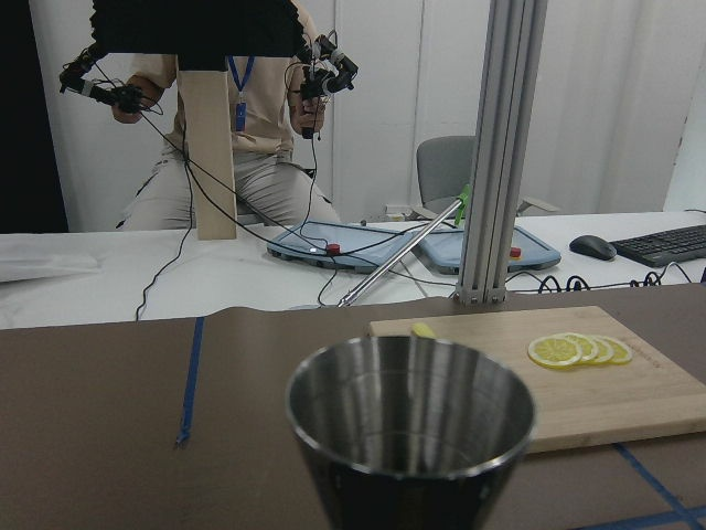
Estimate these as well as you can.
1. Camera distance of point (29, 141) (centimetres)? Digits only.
215.3
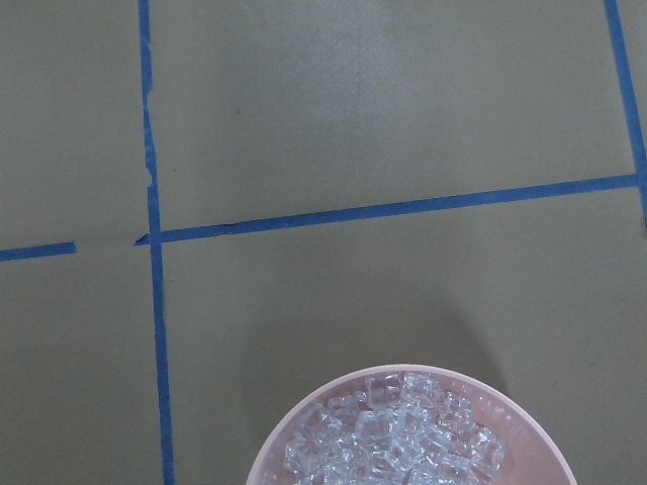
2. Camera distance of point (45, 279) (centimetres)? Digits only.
40.7
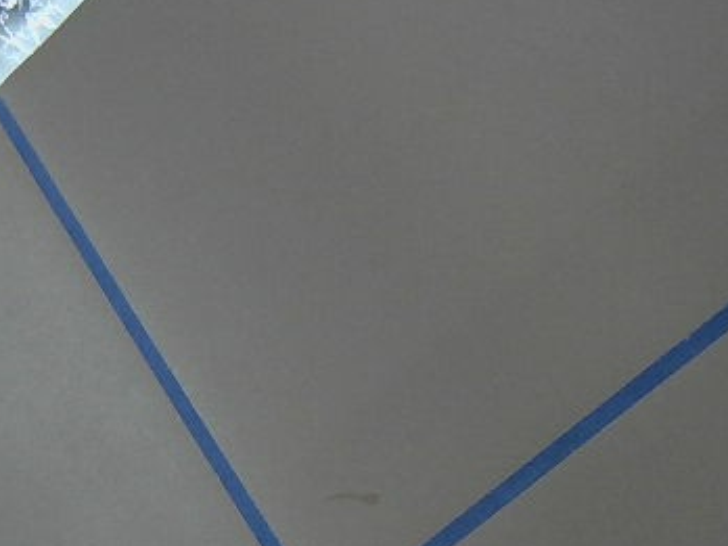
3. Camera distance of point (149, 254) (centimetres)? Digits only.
57.4
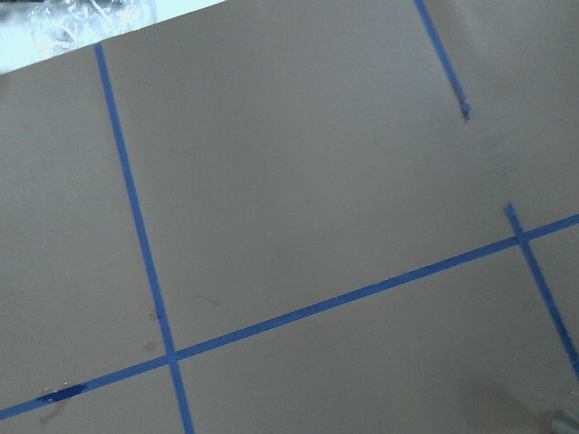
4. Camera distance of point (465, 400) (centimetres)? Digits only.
42.9
